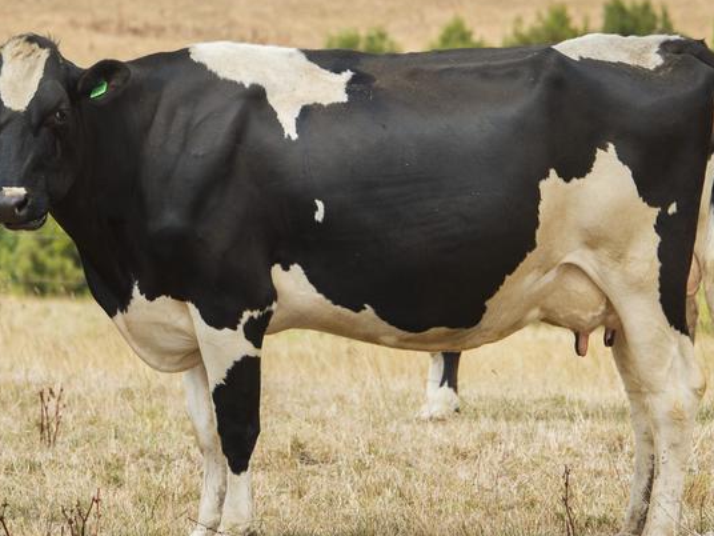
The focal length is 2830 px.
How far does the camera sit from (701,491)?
14701 millimetres

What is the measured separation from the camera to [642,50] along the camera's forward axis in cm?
1348

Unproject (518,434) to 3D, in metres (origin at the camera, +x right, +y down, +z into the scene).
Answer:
(1.04, 1.06, 18.09)

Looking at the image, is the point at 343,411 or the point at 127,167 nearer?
the point at 127,167

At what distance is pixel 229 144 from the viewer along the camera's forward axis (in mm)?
12559

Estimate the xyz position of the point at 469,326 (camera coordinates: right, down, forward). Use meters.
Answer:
(0.52, 0.27, 12.96)

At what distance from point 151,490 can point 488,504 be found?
190cm

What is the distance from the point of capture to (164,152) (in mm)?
12736

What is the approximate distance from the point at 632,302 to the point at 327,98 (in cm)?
168

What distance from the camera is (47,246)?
2234 inches

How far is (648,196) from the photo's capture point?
12822 millimetres

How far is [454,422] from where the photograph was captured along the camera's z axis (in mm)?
19584

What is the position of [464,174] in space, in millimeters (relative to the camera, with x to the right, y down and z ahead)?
(479, -420, 12628)

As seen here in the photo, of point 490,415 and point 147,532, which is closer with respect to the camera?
point 147,532

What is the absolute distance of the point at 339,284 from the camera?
497 inches

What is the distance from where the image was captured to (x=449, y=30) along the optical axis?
76.2 meters

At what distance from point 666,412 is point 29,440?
5.90m

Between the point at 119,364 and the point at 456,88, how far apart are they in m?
12.8

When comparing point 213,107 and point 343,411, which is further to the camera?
point 343,411

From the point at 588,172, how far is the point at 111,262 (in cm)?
224

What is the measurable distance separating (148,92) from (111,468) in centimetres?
390
